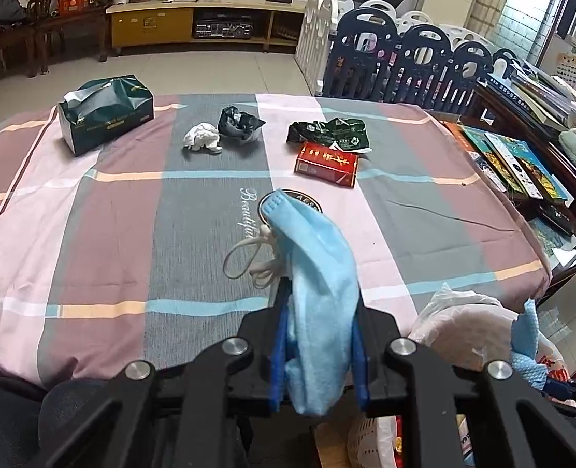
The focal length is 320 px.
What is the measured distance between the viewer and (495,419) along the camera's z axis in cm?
4.8

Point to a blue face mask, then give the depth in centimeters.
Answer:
[316,267], 11.3 centimeters

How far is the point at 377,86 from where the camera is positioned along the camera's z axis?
1635 mm

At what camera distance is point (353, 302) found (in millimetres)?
106

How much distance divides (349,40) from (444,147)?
3.774 feet

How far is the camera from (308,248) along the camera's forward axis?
120mm

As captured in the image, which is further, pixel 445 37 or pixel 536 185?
pixel 445 37

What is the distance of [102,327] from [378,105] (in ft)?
2.263

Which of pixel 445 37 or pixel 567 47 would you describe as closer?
pixel 445 37

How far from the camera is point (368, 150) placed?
1.630 feet

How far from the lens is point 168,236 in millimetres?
351

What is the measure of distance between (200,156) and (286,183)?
0.138 m

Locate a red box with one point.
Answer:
(326, 164)

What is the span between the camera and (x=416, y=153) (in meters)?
0.555

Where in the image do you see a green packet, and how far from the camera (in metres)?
(332,134), 0.504 metres

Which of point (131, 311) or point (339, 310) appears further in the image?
point (131, 311)

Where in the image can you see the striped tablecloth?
[96, 211]

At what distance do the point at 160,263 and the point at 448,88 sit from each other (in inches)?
78.80

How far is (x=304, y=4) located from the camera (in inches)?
78.57

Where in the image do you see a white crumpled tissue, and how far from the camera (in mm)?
(201, 137), 448 mm

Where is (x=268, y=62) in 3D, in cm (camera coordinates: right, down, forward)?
(-15.9, -121.1, 202.9)

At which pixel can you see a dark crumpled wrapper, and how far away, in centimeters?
(239, 123), 45.8 centimeters

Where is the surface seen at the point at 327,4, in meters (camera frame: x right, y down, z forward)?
(0.189, -1.250, 1.403)
